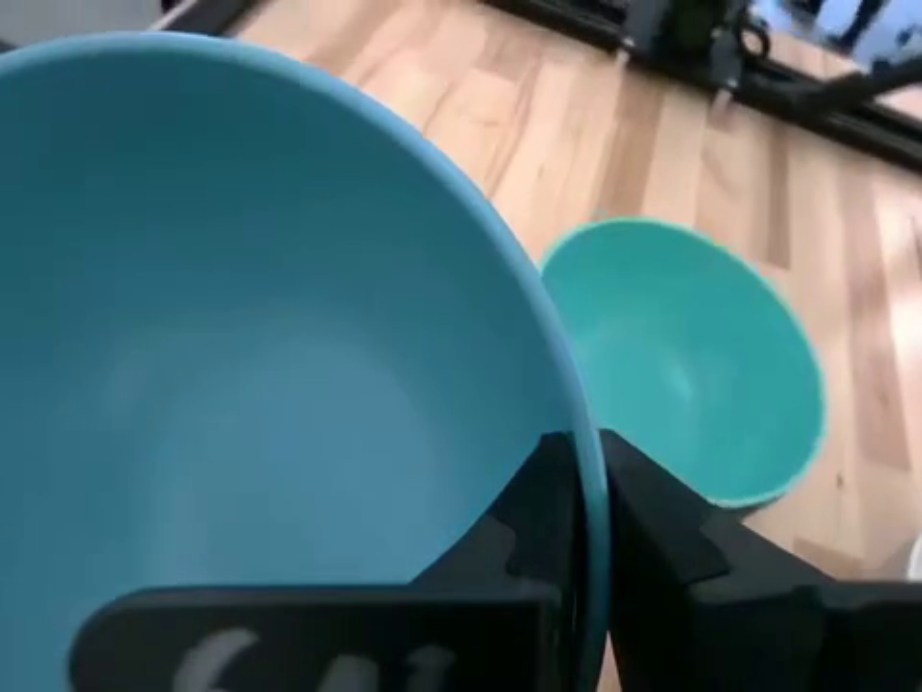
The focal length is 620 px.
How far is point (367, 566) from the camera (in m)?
0.141
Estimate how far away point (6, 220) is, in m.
0.116
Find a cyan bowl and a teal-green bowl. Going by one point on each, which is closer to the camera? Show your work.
Cyan bowl: at (239, 377), depth ≈ 14.4 cm
Teal-green bowl: at (696, 358), depth ≈ 33.5 cm
Comparison: 14.4 < 33.5
Answer: cyan bowl
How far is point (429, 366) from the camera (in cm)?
13.4
